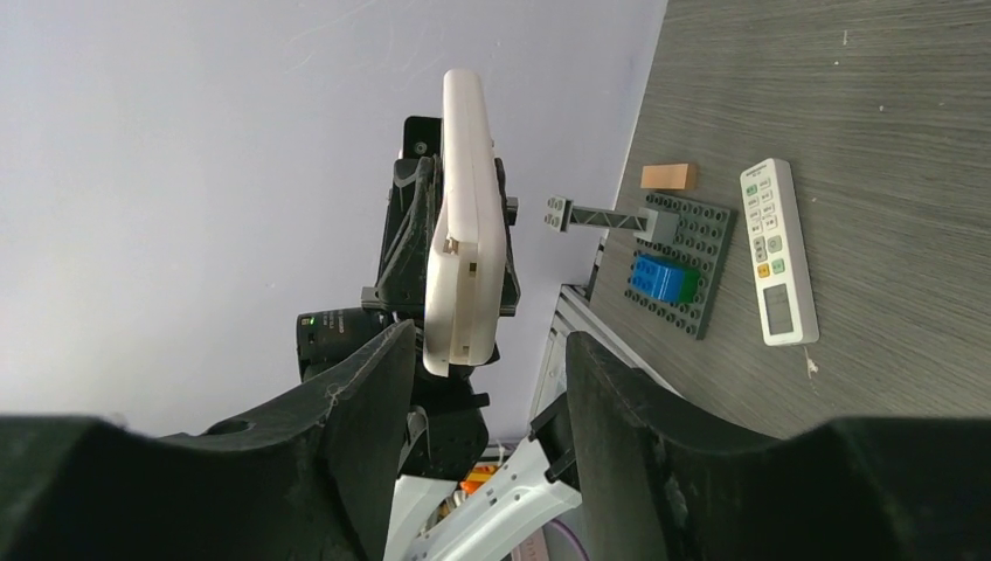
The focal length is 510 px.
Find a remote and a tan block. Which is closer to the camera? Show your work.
Remote: pixel (789, 324), depth ≈ 37.9 cm
Tan block: pixel (672, 175), depth ≈ 52.2 cm
Comparison: 37.9 < 52.2
Closer to the camera: remote
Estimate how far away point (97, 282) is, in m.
0.581
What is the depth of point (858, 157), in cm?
35.5
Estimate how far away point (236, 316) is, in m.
0.644
